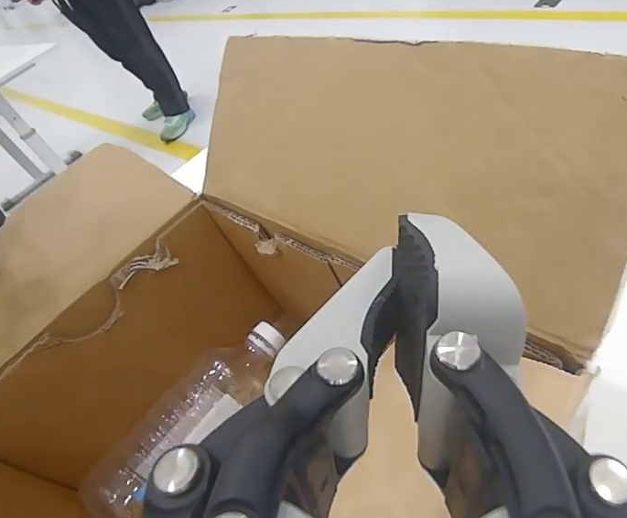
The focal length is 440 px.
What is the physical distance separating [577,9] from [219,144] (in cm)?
229.1

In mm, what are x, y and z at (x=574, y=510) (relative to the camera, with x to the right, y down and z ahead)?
(36, 36, 56)

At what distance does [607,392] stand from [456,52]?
26.0 centimetres

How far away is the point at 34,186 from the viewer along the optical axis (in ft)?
8.646

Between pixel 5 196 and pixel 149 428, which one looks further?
pixel 5 196

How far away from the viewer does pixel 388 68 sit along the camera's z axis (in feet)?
0.725

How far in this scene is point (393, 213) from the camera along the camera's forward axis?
0.224 m

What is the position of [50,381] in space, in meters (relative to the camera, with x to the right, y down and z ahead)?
(-0.176, 0.082, 0.329)

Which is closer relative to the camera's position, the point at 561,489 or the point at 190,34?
the point at 561,489

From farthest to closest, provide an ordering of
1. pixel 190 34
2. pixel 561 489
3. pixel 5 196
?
pixel 190 34, pixel 5 196, pixel 561 489

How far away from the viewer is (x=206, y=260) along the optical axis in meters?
0.364

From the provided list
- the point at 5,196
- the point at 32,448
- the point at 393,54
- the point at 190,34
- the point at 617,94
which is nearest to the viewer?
the point at 617,94

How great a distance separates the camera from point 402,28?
236.7 centimetres

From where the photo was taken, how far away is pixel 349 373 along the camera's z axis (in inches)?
3.22

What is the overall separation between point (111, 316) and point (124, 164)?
137 millimetres

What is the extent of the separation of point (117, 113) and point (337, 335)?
3.315 meters

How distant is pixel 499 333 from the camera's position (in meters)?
0.090

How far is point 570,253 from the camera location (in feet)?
0.524

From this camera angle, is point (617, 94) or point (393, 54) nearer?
point (617, 94)

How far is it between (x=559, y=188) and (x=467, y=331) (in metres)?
0.106

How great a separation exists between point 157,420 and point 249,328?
0.100 metres

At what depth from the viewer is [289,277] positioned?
1.104 ft

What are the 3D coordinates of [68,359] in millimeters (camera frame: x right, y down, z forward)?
(-165, 67, 330)
